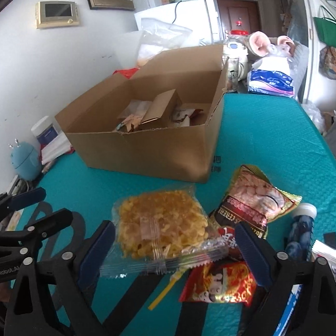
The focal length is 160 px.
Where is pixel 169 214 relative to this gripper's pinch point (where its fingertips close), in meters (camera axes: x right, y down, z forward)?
(-0.006, -0.004, 0.004)

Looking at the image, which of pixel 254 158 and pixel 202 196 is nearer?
pixel 202 196

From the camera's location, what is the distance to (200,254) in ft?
0.359

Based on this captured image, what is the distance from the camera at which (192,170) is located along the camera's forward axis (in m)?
0.186

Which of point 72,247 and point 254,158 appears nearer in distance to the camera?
point 72,247

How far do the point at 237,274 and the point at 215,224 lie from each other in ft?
0.169

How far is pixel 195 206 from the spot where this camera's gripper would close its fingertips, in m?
0.023

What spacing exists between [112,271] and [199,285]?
2.86 inches

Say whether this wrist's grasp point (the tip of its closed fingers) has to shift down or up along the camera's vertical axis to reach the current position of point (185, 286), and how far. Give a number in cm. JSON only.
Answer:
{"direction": "down", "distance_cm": 5.7}

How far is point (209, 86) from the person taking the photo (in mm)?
308

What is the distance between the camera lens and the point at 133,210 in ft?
0.458

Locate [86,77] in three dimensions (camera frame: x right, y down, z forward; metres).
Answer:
(-0.373, -0.414, 0.574)

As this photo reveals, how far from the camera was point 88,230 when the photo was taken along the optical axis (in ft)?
0.608

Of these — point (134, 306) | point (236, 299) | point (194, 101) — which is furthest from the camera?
point (194, 101)

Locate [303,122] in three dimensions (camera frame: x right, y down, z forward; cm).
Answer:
(28.5, -10.2, 23.8)

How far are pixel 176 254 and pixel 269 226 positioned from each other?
0.108m

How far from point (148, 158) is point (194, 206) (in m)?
0.084

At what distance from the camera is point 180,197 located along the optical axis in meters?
0.151

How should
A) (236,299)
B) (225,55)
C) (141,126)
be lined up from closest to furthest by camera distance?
(236,299) → (141,126) → (225,55)

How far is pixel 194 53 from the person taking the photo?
0.367 metres

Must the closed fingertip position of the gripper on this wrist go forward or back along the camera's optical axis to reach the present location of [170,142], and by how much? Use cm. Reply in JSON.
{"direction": "forward", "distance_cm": 3.2}

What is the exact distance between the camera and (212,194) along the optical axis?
187 millimetres

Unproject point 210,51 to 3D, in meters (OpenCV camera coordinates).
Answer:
(0.116, -0.334, 0.353)

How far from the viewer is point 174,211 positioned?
5.24 inches

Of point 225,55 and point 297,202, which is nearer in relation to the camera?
point 297,202

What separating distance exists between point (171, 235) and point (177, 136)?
90mm

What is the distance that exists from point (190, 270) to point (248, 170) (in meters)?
0.118
